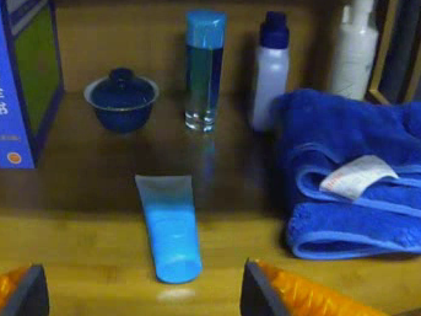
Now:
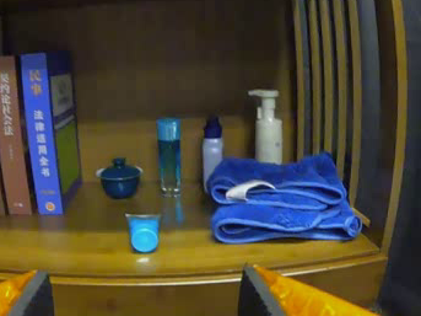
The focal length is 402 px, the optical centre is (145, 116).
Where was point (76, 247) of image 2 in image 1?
[60, 255]
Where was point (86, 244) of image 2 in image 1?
[75, 246]
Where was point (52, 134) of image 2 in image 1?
[5, 45]
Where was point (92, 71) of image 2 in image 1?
out of view
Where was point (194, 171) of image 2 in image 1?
[238, 86]
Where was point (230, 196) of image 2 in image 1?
[327, 187]
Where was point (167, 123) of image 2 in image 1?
[203, 20]
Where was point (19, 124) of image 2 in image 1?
out of view
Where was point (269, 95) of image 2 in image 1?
out of view
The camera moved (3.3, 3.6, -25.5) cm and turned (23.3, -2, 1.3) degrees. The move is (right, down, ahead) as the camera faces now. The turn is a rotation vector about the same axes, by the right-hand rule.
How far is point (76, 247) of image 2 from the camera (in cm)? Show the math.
Same point in image 1: (60, 255)
Lens distortion: too large to triangulate
Depth by eye ≈ 45.6 cm
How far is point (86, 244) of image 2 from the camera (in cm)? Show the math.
Same point in image 1: (75, 246)
Lens distortion: too large to triangulate
Depth by eye ≈ 46.5 cm
